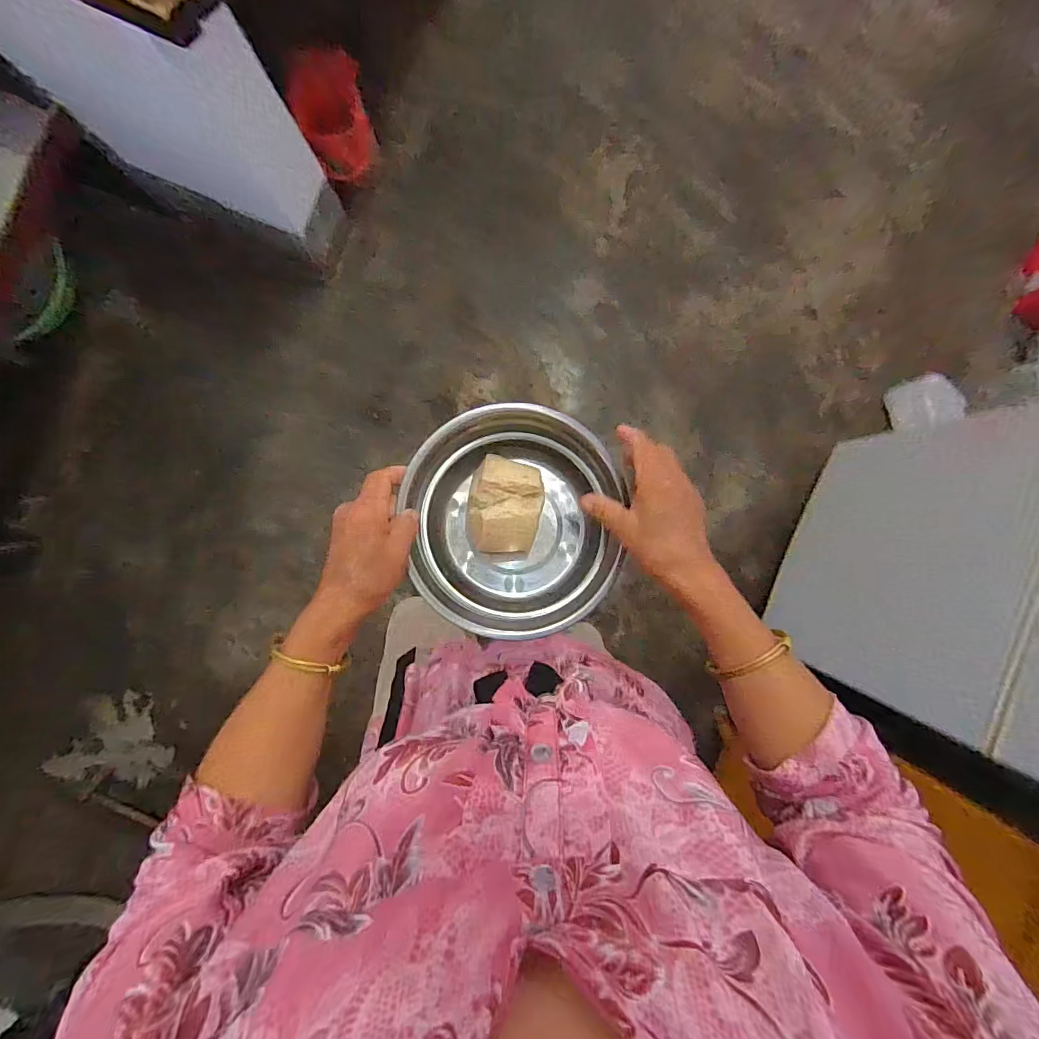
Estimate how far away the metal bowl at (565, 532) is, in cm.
44.4
